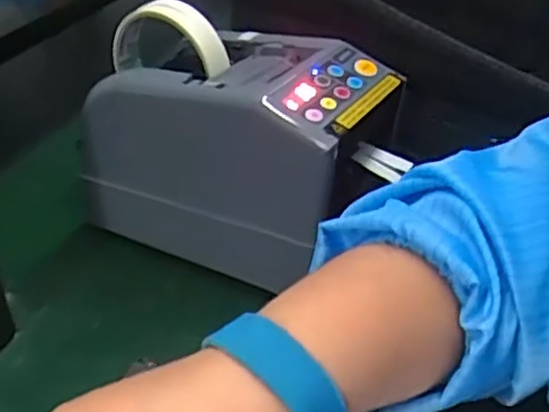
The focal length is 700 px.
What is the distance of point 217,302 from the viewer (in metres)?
0.437

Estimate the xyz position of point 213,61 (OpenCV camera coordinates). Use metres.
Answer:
(-0.039, -0.092, 0.447)

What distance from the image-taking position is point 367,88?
41.7 cm

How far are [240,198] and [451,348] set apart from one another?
0.602 ft

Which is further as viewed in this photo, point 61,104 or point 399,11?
point 61,104

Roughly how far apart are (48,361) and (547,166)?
0.289m

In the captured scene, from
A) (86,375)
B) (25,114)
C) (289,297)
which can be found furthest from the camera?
(25,114)

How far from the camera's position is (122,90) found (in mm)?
434

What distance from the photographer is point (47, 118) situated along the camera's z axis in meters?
0.956

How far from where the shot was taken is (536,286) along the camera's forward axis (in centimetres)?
26.3

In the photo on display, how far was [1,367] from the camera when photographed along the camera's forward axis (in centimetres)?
40.2

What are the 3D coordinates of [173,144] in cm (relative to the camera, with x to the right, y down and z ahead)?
(-6.1, -3.7, 42.6)

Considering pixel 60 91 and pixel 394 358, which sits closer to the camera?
pixel 394 358

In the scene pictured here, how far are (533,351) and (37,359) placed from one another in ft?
0.906

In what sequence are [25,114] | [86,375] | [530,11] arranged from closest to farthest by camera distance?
[86,375] → [530,11] → [25,114]

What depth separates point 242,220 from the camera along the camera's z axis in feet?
1.388

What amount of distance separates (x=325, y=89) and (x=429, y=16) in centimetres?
12.2

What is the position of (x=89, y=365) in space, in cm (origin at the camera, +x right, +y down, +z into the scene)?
(-10.6, 9.1, 40.4)

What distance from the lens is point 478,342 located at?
252 mm

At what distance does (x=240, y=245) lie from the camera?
434 millimetres

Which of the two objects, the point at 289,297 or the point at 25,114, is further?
the point at 25,114

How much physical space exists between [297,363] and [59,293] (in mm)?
266

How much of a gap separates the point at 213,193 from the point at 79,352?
4.81 inches
